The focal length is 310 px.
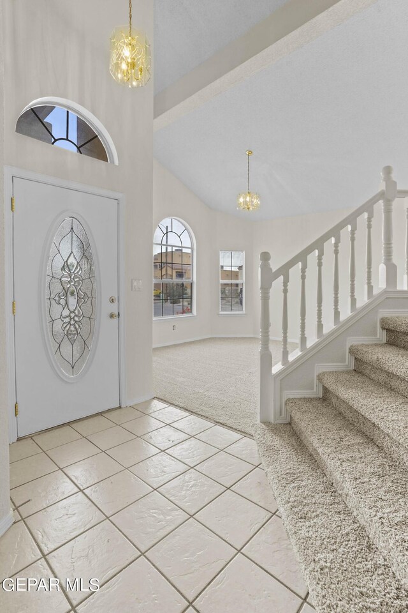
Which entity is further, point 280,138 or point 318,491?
point 280,138

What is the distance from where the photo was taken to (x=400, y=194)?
2.55m

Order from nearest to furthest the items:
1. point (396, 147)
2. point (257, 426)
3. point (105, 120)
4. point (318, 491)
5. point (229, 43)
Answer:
point (318, 491), point (257, 426), point (105, 120), point (229, 43), point (396, 147)

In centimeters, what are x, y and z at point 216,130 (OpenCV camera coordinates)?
(19, -272, 484)

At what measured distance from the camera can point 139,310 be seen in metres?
3.18

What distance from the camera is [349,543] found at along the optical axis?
1.29 meters

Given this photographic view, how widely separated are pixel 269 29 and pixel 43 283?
3.16 m

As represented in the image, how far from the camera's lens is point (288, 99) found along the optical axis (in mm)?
3963

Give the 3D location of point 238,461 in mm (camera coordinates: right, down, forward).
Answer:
(237, 1052, 2127)

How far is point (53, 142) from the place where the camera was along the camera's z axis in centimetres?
259

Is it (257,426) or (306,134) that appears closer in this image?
(257,426)

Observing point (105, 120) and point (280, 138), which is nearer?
point (105, 120)

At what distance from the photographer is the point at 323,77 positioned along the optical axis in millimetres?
3539

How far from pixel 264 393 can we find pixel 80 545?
150 centimetres

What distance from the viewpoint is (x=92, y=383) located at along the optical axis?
2.84 metres

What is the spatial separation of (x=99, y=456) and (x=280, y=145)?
4.79 m

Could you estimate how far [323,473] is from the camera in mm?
1749

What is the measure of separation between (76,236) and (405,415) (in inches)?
105

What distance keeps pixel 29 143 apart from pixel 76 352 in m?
1.69

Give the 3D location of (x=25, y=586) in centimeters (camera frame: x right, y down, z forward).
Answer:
(-72, 113, 126)

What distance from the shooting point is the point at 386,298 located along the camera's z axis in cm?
247

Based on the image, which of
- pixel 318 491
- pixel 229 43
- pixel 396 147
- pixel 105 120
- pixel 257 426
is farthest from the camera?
pixel 396 147

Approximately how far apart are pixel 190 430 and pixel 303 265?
5.33ft
